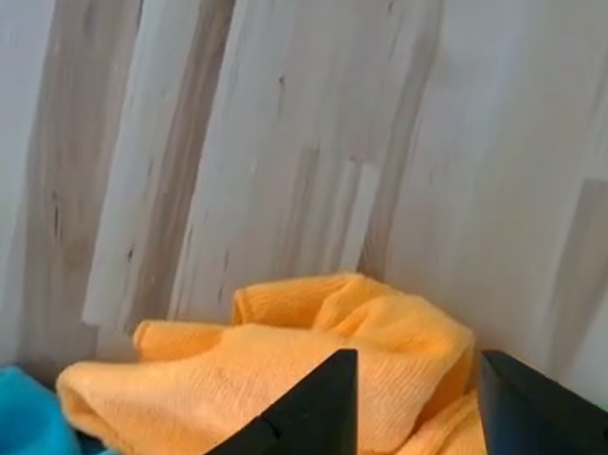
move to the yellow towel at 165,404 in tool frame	Left: 103 mm / down: 73 mm / forward: 103 mm
